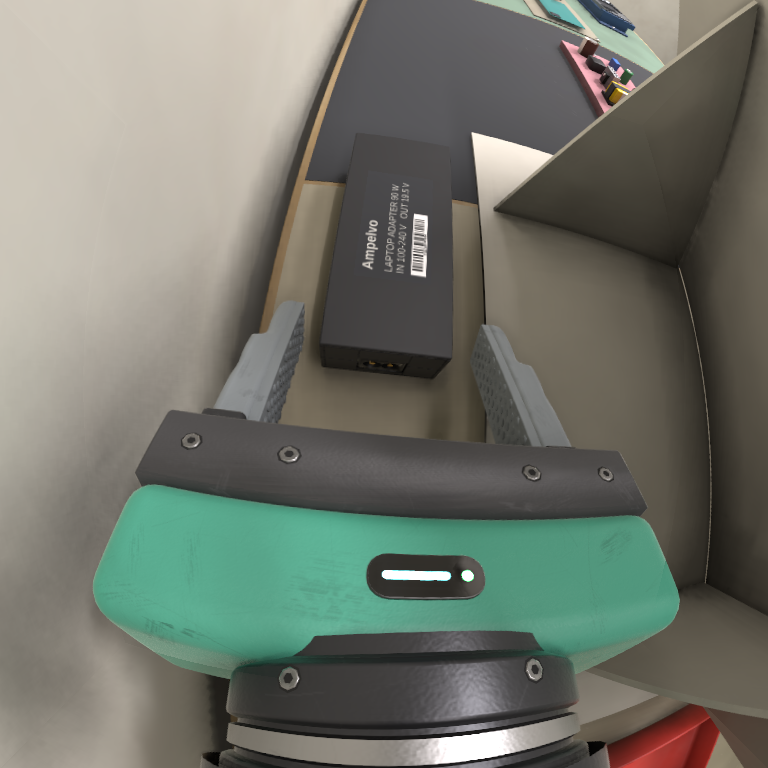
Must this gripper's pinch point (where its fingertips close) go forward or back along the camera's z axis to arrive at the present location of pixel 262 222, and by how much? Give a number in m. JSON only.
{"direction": "forward", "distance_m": 0.042}

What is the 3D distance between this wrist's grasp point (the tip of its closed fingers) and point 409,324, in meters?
0.009

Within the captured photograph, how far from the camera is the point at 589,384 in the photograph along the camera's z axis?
8.10 inches

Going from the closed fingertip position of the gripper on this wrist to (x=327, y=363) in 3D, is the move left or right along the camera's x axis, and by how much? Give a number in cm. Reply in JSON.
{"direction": "left", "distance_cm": 3.1}

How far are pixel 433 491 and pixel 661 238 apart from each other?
27.8 centimetres

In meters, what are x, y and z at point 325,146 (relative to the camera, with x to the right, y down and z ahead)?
(-0.041, -0.167, 0.232)

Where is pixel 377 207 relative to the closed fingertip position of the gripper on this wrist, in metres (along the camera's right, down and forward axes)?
(-0.006, -0.068, 0.018)

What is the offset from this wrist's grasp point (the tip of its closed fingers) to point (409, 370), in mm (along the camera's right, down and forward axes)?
(9, 16, 22)

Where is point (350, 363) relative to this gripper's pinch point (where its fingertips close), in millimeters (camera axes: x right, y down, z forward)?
(-19, 13, 18)

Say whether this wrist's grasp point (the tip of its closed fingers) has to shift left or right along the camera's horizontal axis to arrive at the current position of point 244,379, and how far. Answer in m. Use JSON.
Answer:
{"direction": "left", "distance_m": 0.044}

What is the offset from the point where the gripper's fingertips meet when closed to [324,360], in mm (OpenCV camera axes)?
(-31, 11, 17)

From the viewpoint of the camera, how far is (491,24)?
339 mm

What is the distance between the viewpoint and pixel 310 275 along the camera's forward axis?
20.4 centimetres

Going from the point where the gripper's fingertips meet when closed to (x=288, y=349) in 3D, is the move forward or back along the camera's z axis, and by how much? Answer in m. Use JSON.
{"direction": "back", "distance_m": 0.034}

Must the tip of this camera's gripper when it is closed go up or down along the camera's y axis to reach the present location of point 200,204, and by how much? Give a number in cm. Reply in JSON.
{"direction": "up", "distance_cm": 4.3}

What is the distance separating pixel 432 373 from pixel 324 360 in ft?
0.17

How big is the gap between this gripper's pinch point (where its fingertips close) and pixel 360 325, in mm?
14

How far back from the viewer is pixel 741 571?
0.14m

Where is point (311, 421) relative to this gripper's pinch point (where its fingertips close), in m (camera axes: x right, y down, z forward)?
(-0.039, 0.041, 0.021)
